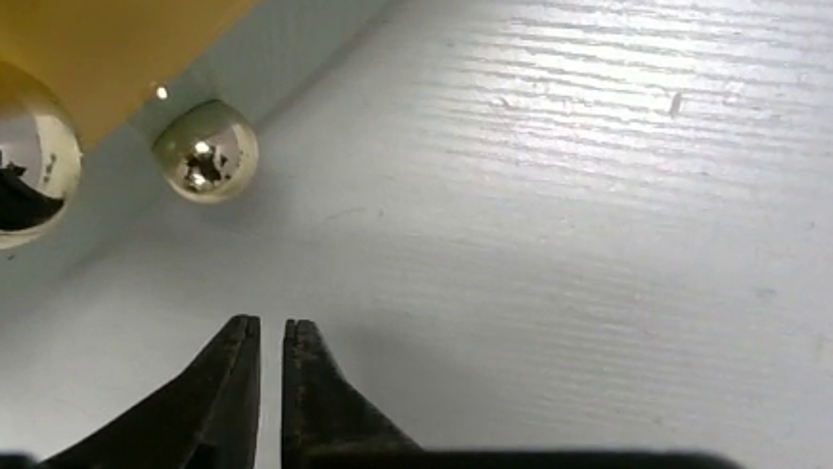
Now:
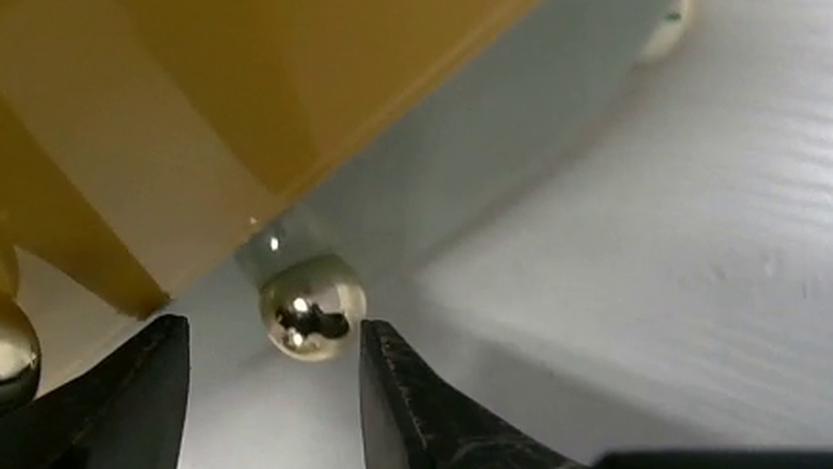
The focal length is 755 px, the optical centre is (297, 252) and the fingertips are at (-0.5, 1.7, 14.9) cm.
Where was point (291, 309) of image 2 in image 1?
[193, 151]
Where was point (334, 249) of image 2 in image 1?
[218, 93]
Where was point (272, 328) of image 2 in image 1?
[175, 170]
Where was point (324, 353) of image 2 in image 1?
[217, 194]
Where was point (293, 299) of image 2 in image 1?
[196, 142]
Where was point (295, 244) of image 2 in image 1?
[183, 90]
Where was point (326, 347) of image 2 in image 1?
[220, 188]
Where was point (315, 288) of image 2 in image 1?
[214, 130]
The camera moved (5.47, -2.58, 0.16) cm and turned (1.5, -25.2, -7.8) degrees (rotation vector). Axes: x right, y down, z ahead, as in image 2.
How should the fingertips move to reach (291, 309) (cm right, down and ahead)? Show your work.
Same point in image 1: (193, 151)
Lens distortion: small
Without the rotation = (193, 151) rotated by (-1.5, 25.2, 7.8) degrees = (546, 177)
Shift in x = 546 - 291 = 255 px
Pixels from centre = 546 - 297 = 249 px
Depth = (focal length * move right - pixels from centre * move ahead) / shift = (755 * 5.47 - 249 * 0.16) / 255 = (4129.85 - 39.84) / 255 = 4090.01 / 255 = 16.0 cm
Right of the camera = (x - centre x) * depth / focal length = (291 - 297) * 16.0 / 755 = -0.1 cm
Down from the camera = (y - centre y) * depth / focal length = (309 - 252) * 16.0 / 755 = 1.2 cm
From the fingertips = (right, down, depth) - fingertips = (-0.1, 1.2, 16.0) - (-0.5, 1.7, 14.9) = (0.4, -0.5, 1.1) cm
If I closed now, would that point be between the fingertips? maybe
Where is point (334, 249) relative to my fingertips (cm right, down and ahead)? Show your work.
Same point in image 1: (218, 93)
Lens distortion: small
Without the rotation = (218, 93) rotated by (-1.5, 25.2, 7.8) degrees = (582, 119)
Shift in x = 582 - 334 = 248 px
Pixels from centre = 582 - 297 = 285 px
Depth = (focal length * move right - pixels from centre * move ahead) / shift = (755 * 5.47 - 285 * 0.16) / 248 = (4129.85 - 45.6) / 248 = 4084.25 / 248 = 16.5 cm
Right of the camera = (x - centre x) * depth / focal length = (334 - 297) * 16.5 / 755 = 0.8 cm
Down from the camera = (y - centre y) * depth / focal length = (249 - 252) * 16.5 / 755 = -0.1 cm
From the fingertips = (right, down, depth) - fingertips = (0.8, -0.1, 16.5) - (-0.5, 1.7, 14.9) = (1.3, -1.8, 1.6) cm
If I closed now, would that point be between the fingertips? no
